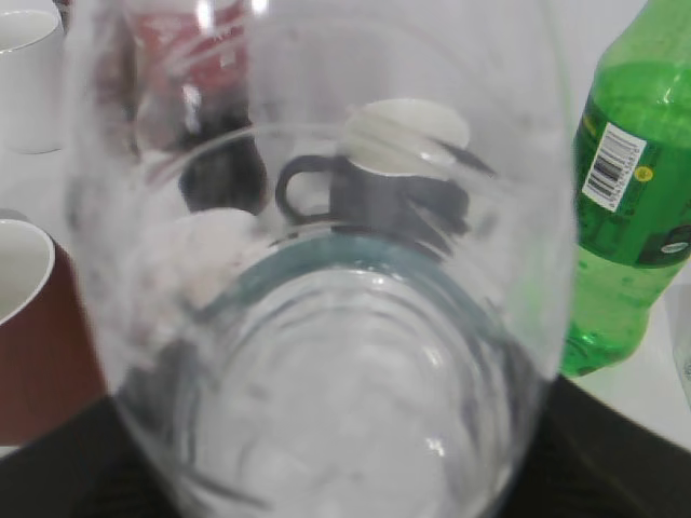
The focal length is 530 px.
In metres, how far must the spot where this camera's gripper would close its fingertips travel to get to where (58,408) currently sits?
0.19

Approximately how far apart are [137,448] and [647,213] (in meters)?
0.18

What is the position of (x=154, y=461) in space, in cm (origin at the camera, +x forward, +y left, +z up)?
(7.1, 2.6, -2.9)

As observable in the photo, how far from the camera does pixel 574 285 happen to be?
0.24 metres

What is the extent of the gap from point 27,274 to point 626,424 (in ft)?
0.94

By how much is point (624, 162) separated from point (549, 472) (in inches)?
5.77

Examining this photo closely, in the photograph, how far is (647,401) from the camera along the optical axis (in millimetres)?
255

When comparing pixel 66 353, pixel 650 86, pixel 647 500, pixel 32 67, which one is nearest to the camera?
pixel 647 500

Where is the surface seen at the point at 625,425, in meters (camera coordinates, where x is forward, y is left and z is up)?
(0.075, -0.039, -0.026)

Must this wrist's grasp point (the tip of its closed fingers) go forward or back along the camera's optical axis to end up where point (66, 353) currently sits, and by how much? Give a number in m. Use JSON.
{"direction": "forward", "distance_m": 0.120}

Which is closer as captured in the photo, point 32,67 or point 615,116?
point 615,116

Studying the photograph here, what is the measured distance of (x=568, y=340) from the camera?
0.26 metres

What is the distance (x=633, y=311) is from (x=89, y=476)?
0.23 metres

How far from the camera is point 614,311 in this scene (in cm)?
23.7

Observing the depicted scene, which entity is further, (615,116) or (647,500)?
(615,116)

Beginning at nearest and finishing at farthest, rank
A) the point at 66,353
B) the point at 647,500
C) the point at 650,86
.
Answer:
the point at 647,500 → the point at 650,86 → the point at 66,353

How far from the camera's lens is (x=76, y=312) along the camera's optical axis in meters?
0.25

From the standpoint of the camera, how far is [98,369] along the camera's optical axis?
26.6cm

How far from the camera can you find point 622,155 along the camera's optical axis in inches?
7.18

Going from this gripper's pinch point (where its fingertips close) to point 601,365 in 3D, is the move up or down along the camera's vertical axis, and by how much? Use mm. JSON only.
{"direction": "down", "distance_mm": 36}

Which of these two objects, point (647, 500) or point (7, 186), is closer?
point (647, 500)

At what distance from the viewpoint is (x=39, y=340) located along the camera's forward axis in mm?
227

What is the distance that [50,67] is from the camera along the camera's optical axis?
0.40 m

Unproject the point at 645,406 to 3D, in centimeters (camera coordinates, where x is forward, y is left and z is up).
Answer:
(25.3, -14.1, -7.9)

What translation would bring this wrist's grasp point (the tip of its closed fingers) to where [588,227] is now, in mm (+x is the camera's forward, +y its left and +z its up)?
(91, -97, 30)

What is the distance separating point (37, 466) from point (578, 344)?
0.799 ft
